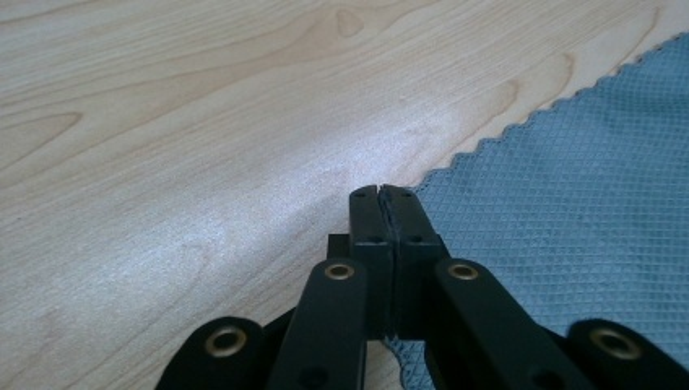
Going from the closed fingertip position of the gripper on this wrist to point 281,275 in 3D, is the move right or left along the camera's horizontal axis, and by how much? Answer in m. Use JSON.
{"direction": "left", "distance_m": 0.029}

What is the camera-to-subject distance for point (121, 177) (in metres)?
0.113

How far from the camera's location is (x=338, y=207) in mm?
117

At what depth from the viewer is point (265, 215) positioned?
11.3 centimetres

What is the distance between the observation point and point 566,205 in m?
0.127

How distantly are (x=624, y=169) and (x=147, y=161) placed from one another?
0.174 metres

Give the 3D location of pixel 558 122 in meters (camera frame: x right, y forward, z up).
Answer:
(0.085, 0.140, 0.029)

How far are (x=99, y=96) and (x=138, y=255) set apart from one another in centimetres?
6.1

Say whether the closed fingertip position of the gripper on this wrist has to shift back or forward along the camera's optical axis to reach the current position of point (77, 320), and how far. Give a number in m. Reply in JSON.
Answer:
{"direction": "back", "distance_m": 0.017}

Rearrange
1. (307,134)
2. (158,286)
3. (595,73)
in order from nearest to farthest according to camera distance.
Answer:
(158,286) → (307,134) → (595,73)

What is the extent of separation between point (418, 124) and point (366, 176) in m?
0.030

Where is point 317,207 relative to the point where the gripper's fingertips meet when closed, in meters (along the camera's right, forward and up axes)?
(-0.018, 0.003, 0.004)

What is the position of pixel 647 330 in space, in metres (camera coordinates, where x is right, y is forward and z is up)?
(0.087, 0.101, -0.039)

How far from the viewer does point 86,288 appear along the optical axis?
0.100 meters

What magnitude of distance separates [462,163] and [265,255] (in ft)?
0.250

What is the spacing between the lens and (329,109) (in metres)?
0.131

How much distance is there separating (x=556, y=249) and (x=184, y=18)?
0.537 ft

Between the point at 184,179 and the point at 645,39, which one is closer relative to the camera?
the point at 184,179

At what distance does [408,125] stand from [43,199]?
0.401 ft

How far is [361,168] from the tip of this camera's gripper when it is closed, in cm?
2.0

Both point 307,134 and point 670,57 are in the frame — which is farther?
point 670,57

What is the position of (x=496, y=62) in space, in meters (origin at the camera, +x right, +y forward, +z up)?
(0.064, 0.148, 0.056)

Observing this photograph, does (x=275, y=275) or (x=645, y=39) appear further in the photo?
(x=645, y=39)

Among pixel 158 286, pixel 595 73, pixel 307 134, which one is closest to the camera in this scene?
pixel 158 286

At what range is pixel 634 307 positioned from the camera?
11.5 cm

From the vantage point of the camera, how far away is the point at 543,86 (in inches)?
5.76

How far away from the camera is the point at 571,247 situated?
0.396 ft
